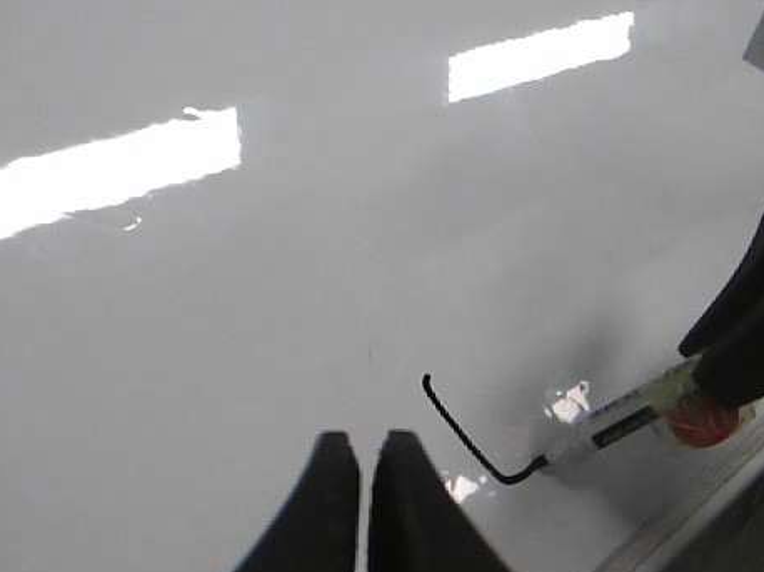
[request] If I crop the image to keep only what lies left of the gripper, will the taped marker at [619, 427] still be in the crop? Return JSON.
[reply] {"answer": "no"}
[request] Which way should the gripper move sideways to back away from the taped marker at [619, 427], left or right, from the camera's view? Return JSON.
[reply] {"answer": "left"}
